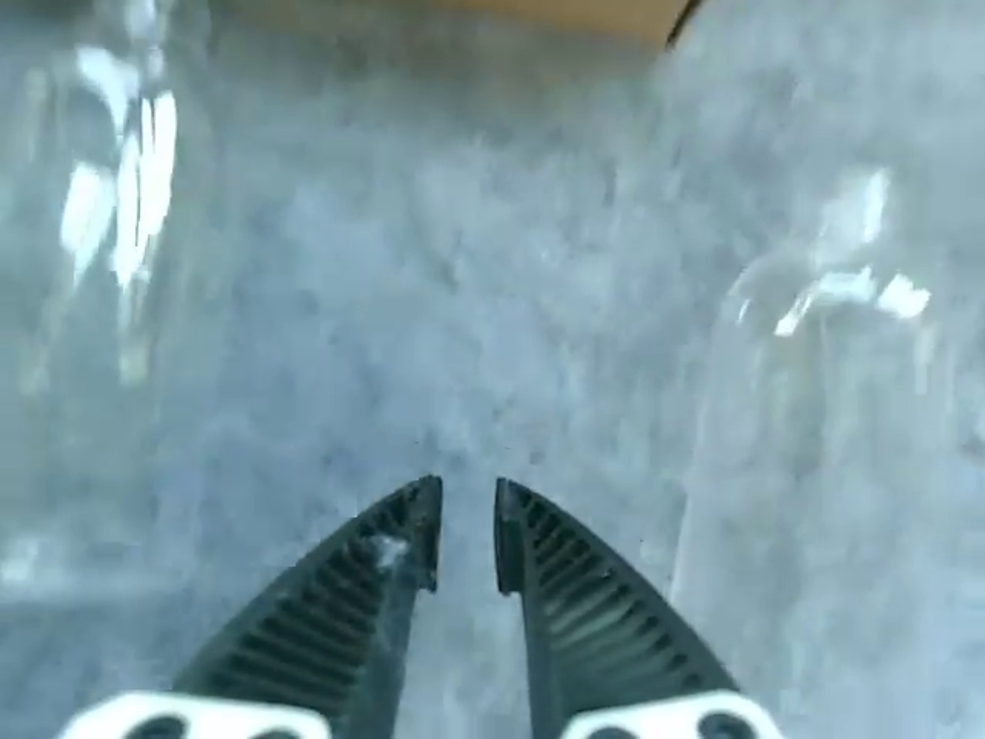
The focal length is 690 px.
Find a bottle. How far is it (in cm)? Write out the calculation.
Pixel: (808, 545)
Endpoints: (696, 446), (944, 458)
Apparent size = sqrt((944 - 696)^2 + (458 - 446)^2) = 248 px
True size: about 5.5 cm
Depth = focal length * true size / apparent size = 690 * 5.5 / 248 = 15.3 cm
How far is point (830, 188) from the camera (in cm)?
16.0
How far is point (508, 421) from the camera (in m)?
0.14
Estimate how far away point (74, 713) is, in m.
0.12
